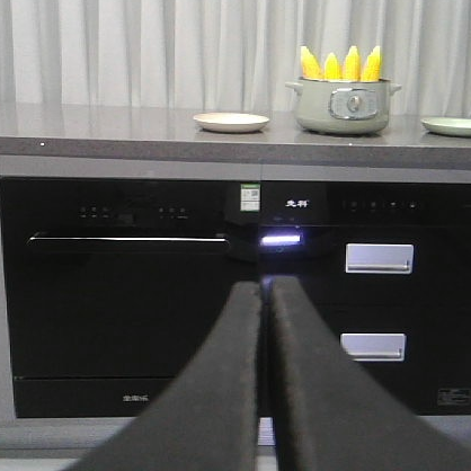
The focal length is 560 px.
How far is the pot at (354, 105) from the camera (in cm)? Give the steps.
Physical size ≈ 22.6 cm
Opposite edges: (297, 105), (388, 106)
Apparent size = √((388 - 297)² + (106 - 105)²) = 91 px
Distance = focal length · physical size / apparent size = 560 · 22.6 / 91 = 139.1 cm
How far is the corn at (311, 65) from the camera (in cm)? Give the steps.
Physical size ≈ 7.7 cm
Opposite edges: (310, 51), (313, 79)
Apparent size = √((313 - 310)² + (79 - 51)²) = 28 px
Distance = focal length · physical size / apparent size = 560 · 7.7 / 28 = 154.0 cm
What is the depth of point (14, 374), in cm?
134.3
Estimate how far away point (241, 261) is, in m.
1.32
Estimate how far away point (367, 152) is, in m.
1.28
